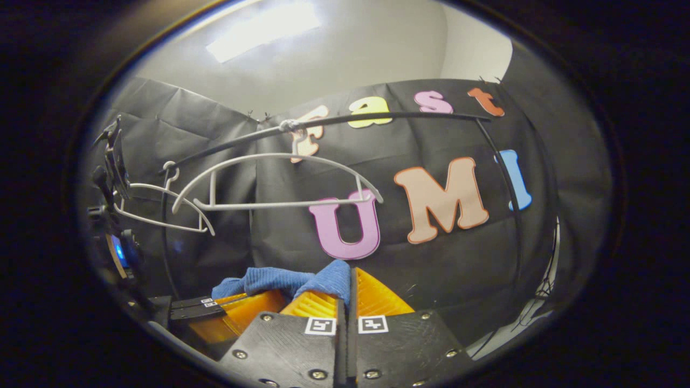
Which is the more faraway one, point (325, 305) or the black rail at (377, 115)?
The black rail at (377, 115)
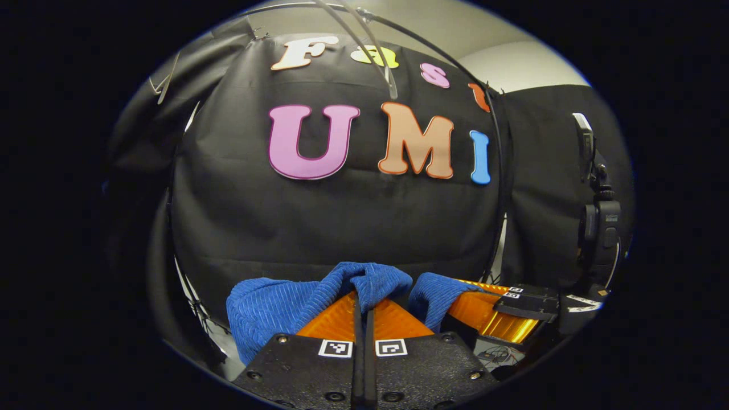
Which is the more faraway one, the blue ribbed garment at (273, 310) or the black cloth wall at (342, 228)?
The black cloth wall
